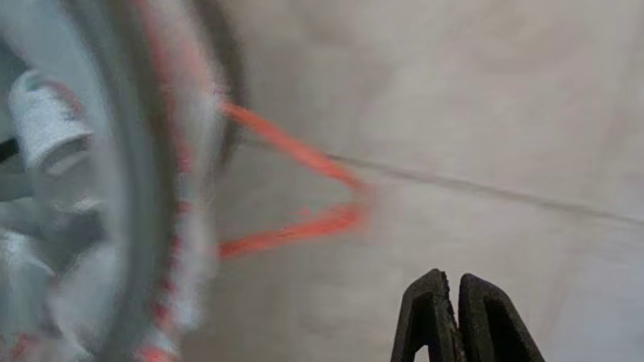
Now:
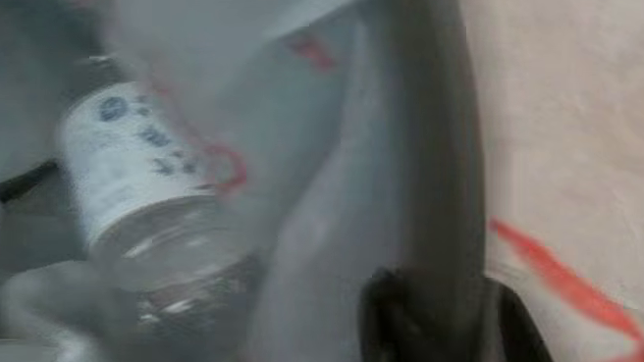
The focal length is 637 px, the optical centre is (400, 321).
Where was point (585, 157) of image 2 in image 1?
[453, 67]
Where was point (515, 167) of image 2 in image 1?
[397, 85]
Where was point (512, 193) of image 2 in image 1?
[399, 109]
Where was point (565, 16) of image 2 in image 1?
out of view
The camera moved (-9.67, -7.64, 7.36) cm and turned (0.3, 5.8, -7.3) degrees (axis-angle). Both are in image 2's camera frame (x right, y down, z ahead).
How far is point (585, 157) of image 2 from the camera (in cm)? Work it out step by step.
Match in image 1: (453, 67)
Lens distortion: small
Corrected for the turn = (453, 67) rotated by (-0.3, -5.8, 7.3) degrees = (420, 77)
Parallax in x = 420 − 585 = -165 px
Pixels from centre = 420 − 400 = 20 px
Depth = (focal length × move right − pixels from centre × move ahead) / parallax = (637 × (-9.67) − 20 × 7.36) / (-165) = (-6159.79 − 147.2) / (-165) = -6306.99 / (-165) = 38.2 cm
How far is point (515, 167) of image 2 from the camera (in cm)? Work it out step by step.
Match in image 1: (397, 85)
Lens distortion: small
Corrected for the turn = (397, 85) rotated by (-0.3, -5.8, 7.3) degrees = (362, 85)
Parallax in x = 362 − 515 = -153 px
Pixels from centre = 362 − 400 = -38 px
Depth = (focal length × move right − pixels from centre × move ahead) / parallax = (637 × (-9.67) − (-38) × 7.36) / (-153) = (-6159.79 − (-279.68)) / (-153) = -5880.11 / (-153) = 38.4 cm
